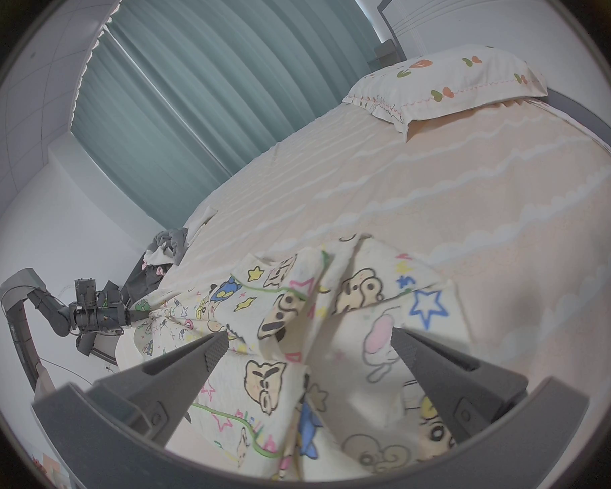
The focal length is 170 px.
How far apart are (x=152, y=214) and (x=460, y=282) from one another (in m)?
3.067

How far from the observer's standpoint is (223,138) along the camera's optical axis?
1.307m

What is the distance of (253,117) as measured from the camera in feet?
3.867

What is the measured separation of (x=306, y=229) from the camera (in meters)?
0.227

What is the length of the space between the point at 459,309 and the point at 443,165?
0.166 meters

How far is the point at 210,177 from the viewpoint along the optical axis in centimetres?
159.0

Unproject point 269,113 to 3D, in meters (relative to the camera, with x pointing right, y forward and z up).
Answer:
(-0.284, 1.158, 1.033)

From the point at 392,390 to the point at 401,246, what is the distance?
108 millimetres

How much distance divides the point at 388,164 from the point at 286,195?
20.0 cm

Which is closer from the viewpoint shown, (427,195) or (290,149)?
(427,195)

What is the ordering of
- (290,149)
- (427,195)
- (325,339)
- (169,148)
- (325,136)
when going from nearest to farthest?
(325,339) → (427,195) → (325,136) → (290,149) → (169,148)

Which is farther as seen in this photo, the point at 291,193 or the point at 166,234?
the point at 166,234

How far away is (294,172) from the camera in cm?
41.4

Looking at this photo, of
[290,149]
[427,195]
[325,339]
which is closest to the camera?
[325,339]

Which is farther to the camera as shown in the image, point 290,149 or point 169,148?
point 169,148

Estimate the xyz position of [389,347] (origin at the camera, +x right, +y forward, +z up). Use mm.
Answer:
(55, 96, -67)

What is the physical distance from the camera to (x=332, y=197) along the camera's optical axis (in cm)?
24.3

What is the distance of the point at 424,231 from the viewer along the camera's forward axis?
0.131 metres

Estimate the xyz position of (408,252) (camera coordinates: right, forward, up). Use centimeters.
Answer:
(8.4, 12.9, -0.6)

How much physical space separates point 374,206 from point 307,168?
0.820 ft

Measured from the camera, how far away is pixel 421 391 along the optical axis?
2.66 inches

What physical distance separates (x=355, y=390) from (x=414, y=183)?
0.663 ft

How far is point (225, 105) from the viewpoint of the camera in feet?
3.589
